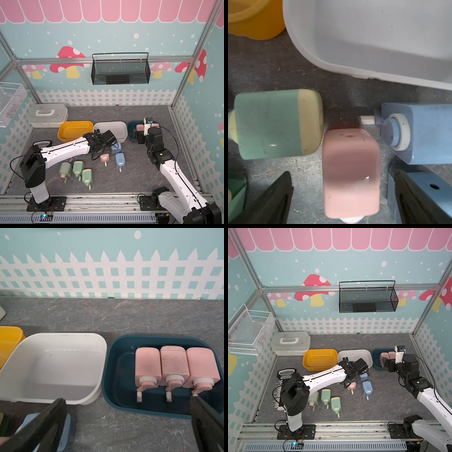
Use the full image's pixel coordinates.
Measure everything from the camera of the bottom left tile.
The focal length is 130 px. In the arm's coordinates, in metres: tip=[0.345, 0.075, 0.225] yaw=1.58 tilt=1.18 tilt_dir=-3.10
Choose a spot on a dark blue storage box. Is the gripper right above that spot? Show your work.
Dark blue storage box: pixel (154, 338)
Going straight down, the gripper lands at: (134, 436)
Offset right in the image ≈ 0.057 m
Offset up in the image ≈ 0.183 m
Image right, in the arm's axes = (cos(yaw), sin(yaw)) = (cos(1.58), sin(1.58)) = (-0.009, 1.000)
Image up, in the arm's axes = (-sin(yaw), cos(yaw)) = (-1.000, -0.009)
Move = offset right · image right + offset up · image up = 0.057 · (-0.009, 1.000) + 0.183 · (-1.000, -0.009) = (-0.184, 0.055) m
New position = tip + move = (0.345, 0.075) + (-0.184, 0.055) = (0.161, 0.130) m
Distance to move = √((-0.184)² + 0.055²) = 0.192 m
Lined up (within 0.02 m)? 0.192 ≥ 0.02, so no
